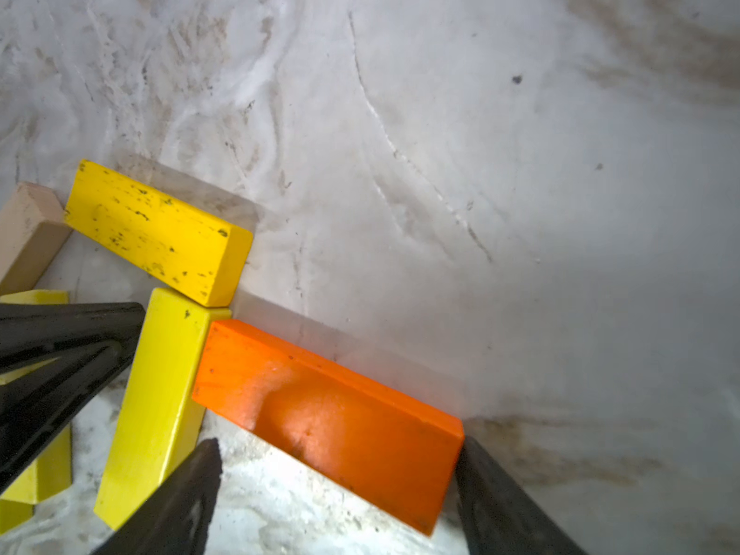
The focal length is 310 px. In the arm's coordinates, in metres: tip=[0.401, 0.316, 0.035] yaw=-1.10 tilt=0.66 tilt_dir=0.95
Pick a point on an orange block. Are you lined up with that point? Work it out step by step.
Orange block: pixel (328, 416)
Spot straight below the gripper: (340, 456)
Gap right in the picture ≈ -0.004 m
Gap up in the picture ≈ 0.011 m
Picture right, in the arm's axes = (cos(yaw), sin(yaw)) = (cos(-1.10), sin(-1.10)) = (0.454, -0.891)
Picture up, in the arm's axes = (-sin(yaw), cos(yaw)) = (0.891, 0.454)
Move = gap right * picture right + gap up * picture up = -0.004 * (0.454, -0.891) + 0.011 * (0.891, 0.454) = (0.008, 0.009) m
Goal = tip + move = (0.401, 0.316) + (0.008, 0.009) = (0.409, 0.325) m
Length of the move = sqrt(0.008^2 + 0.009^2) = 0.012 m
Lined up (within 0.02 m)? 0.012 < 0.02, so yes
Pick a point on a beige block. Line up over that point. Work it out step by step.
Beige block: pixel (13, 242)
Spot straight below the gripper: (340, 456)
Gap right in the picture ≈ -0.169 m
Gap up in the picture ≈ 0.073 m
Picture right, in the arm's axes = (cos(yaw), sin(yaw)) = (cos(-1.10), sin(-1.10)) = (0.454, -0.891)
Picture up, in the arm's axes = (-sin(yaw), cos(yaw)) = (0.891, 0.454)
Move = gap right * picture right + gap up * picture up = -0.169 * (0.454, -0.891) + 0.073 * (0.891, 0.454) = (-0.012, 0.184) m
Goal = tip + move = (0.401, 0.316) + (-0.012, 0.184) = (0.389, 0.500) m
Length of the move = sqrt((-0.012)^2 + 0.184^2) = 0.184 m
Lined up before moving (within 0.02 m)? 0.184 >= 0.02, so no
